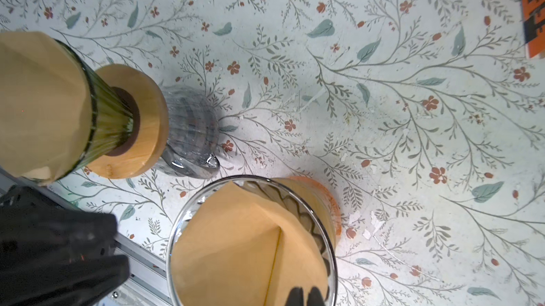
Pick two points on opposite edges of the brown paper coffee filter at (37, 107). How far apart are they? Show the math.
True span ~ 9.0 cm
Edge pixels: (37, 32), (37, 178)
Span in the image = 178 - 32 = 146 px
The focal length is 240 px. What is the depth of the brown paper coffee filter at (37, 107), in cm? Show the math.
Distance from the camera = focal length * true span / span in the image = 240 * 9.0 / 146 = 14.8 cm
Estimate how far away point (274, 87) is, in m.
0.299
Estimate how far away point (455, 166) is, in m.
0.258
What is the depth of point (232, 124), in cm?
31.1
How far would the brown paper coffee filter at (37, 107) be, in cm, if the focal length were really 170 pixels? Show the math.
Distance from the camera = focal length * true span / span in the image = 170 * 9.0 / 146 = 10.5 cm
